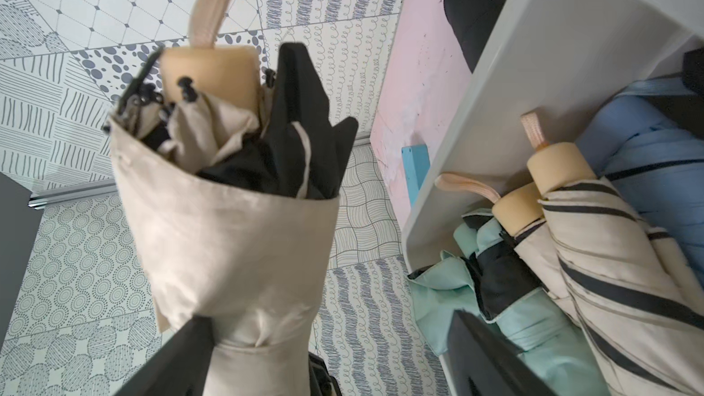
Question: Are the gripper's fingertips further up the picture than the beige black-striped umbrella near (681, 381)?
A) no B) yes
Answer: B

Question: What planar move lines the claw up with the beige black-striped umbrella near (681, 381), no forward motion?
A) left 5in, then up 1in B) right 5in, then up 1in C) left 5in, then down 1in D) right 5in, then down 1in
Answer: D

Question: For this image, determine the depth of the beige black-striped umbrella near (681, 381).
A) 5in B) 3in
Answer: A

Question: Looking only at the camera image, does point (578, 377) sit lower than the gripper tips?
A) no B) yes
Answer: B

